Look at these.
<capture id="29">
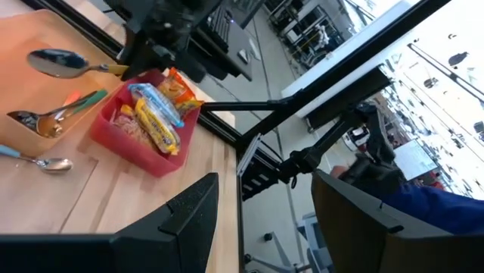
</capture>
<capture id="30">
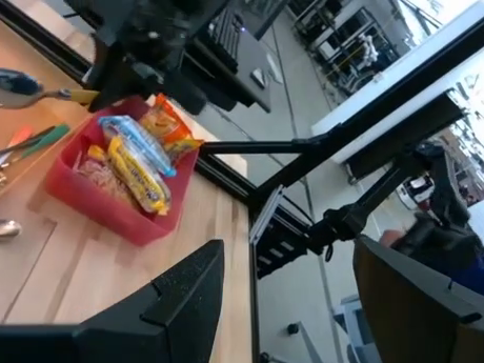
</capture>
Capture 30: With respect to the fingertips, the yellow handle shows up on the left side of the frame.
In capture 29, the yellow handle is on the left.
